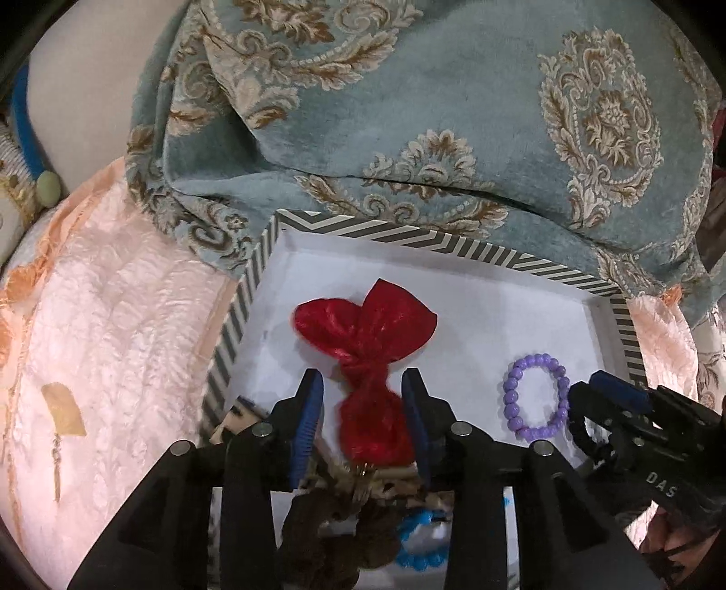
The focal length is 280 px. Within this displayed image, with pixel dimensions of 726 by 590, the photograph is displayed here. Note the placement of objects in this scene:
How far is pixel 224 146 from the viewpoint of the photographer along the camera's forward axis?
191 millimetres

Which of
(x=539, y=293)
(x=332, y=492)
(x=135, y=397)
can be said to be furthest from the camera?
(x=539, y=293)

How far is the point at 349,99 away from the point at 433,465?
0.769 ft

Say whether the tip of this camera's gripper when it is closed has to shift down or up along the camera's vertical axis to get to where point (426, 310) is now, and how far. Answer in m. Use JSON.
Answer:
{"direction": "up", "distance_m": 0.031}

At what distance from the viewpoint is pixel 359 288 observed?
7.30 inches

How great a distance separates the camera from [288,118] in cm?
16.8

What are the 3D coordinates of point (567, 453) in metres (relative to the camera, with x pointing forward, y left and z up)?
(0.143, -0.151, -0.111)

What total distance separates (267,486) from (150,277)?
0.20 metres

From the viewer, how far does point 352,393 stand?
136 mm

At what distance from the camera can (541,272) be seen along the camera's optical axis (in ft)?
0.65

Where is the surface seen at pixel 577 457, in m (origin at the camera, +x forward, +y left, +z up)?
(0.141, -0.164, -0.117)

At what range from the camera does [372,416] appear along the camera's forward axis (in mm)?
124

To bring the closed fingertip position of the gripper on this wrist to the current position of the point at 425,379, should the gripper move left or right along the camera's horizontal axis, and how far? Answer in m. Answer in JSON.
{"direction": "right", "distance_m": 0.038}

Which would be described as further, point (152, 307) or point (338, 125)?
point (338, 125)

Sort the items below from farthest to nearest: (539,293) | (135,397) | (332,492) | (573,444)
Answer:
(539,293)
(573,444)
(135,397)
(332,492)

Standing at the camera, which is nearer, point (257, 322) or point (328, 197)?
point (257, 322)

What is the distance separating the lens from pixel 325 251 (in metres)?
0.19

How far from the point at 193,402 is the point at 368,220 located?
0.16 m

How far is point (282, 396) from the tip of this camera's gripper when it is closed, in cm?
4.8

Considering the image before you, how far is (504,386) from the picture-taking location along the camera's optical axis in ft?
0.54

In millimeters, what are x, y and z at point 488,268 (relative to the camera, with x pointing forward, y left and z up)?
(199, -96, 28)

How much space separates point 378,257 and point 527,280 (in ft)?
0.42

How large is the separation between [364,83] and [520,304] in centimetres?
21.6

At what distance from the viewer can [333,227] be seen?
18.1 centimetres

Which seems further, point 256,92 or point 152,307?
point 152,307

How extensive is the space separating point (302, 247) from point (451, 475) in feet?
0.55

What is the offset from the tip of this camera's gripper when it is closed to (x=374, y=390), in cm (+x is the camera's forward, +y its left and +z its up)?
(0.3, -0.6, -0.8)
